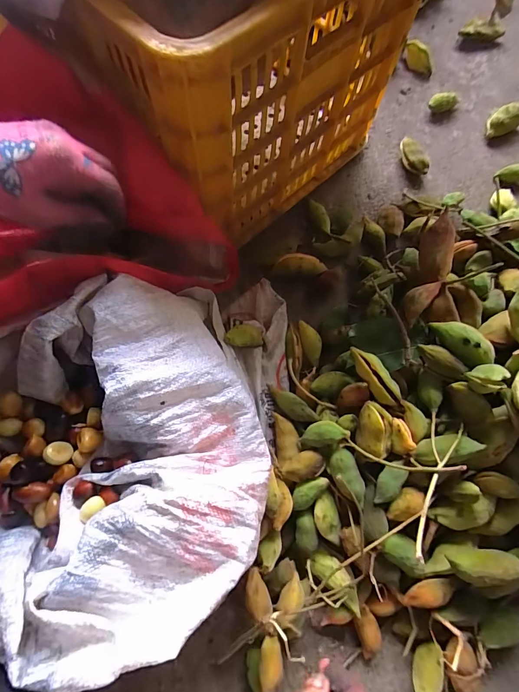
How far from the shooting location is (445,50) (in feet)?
2.357

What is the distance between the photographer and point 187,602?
29.4 cm

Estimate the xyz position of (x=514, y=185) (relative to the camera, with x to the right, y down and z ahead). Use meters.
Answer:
(0.450, -0.284, 0.614)

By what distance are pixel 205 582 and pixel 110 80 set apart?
467 mm

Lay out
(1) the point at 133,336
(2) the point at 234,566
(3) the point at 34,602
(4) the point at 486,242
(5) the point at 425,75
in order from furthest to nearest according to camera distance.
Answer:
(5) the point at 425,75, (4) the point at 486,242, (1) the point at 133,336, (2) the point at 234,566, (3) the point at 34,602

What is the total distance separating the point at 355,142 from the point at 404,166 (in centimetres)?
10.3

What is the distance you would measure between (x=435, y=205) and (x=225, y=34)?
0.416m

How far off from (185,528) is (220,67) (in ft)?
1.222

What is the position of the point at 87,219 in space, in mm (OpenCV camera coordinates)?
(-147, -108, 298)

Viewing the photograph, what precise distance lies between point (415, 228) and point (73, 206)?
486mm

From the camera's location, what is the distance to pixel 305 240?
0.554 m

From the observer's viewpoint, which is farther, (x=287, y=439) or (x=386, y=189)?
(x=386, y=189)

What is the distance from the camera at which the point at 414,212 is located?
569mm

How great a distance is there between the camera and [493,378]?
1.132ft

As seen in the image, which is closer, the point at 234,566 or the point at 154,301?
the point at 234,566

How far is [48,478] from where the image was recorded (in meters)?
0.353

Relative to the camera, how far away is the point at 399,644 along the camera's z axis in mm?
417

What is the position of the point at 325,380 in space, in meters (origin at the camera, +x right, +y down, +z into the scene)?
(0.082, 0.043, 0.431)

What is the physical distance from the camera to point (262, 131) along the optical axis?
40.1 cm

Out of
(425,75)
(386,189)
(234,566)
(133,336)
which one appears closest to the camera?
(234,566)

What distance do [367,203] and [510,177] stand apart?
25.3cm

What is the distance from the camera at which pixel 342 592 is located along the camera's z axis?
1.271 feet

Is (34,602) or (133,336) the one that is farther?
(133,336)
